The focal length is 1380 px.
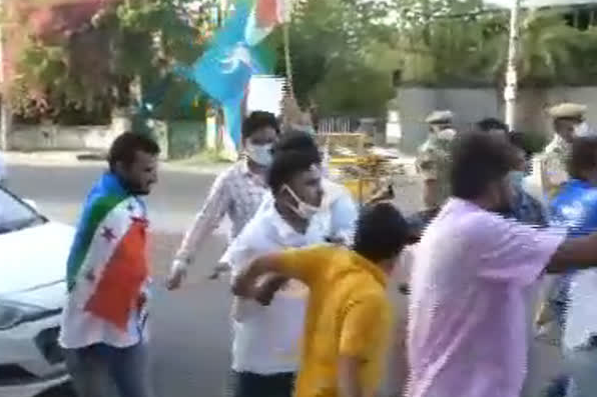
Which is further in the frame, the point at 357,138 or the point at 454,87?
the point at 454,87

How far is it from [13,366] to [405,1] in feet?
98.4

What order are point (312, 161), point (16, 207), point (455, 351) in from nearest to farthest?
point (455, 351), point (312, 161), point (16, 207)

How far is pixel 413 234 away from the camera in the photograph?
4437 mm

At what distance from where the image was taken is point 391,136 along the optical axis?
35719 millimetres

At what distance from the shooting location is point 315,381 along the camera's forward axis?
4265 mm

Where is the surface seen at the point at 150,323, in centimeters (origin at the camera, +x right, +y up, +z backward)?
(-110, -93, -1026)

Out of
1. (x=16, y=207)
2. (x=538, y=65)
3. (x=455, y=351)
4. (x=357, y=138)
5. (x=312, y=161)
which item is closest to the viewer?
(x=455, y=351)

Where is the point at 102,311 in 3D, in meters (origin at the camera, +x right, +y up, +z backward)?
(-0.79, -0.46, -5.54)

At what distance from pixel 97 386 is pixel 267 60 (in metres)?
5.88

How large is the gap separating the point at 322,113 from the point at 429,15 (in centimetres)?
366

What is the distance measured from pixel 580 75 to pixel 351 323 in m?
28.9

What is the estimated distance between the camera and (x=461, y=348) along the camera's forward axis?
3.66 metres

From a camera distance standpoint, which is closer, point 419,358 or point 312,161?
point 419,358

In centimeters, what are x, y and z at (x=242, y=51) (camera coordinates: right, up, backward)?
(-42, 110, -1033)

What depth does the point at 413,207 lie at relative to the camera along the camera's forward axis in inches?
722

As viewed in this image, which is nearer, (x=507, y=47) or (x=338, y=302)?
(x=338, y=302)

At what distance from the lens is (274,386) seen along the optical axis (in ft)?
18.1

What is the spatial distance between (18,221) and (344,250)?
4.61 metres

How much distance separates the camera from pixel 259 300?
4720 mm

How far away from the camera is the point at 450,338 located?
3675mm

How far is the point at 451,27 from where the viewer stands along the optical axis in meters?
33.3

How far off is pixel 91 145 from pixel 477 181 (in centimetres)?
3737
